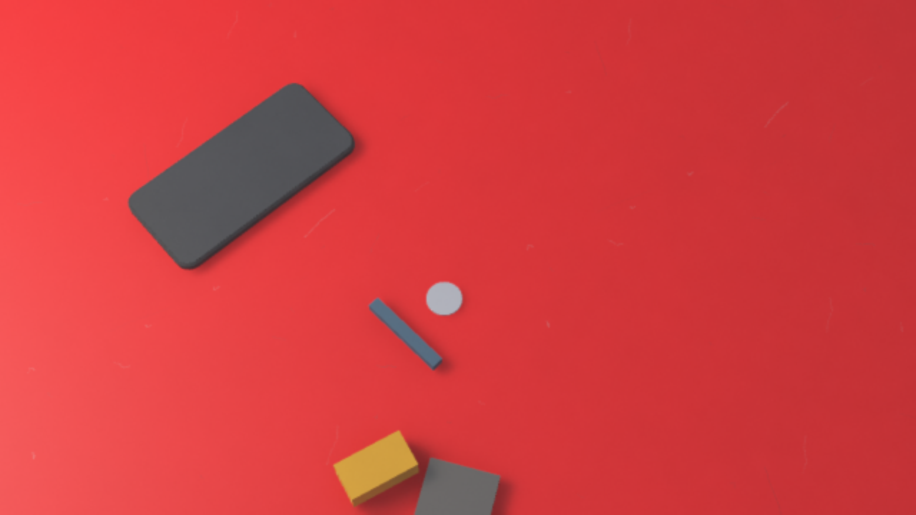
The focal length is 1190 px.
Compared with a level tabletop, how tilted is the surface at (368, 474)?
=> 0 deg
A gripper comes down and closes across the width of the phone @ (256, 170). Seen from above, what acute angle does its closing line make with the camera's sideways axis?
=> 47 deg
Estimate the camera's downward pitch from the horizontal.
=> 64 deg
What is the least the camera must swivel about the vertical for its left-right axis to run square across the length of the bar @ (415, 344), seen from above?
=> 46 deg
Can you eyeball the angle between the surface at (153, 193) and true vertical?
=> 90 deg
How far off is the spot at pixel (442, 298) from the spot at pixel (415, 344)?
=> 4.1 cm
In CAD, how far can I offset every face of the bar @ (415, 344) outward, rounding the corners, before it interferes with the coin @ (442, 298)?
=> 2.1 cm
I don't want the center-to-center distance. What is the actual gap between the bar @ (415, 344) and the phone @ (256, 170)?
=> 10.2 cm
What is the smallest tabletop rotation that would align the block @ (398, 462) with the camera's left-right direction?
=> 29 deg
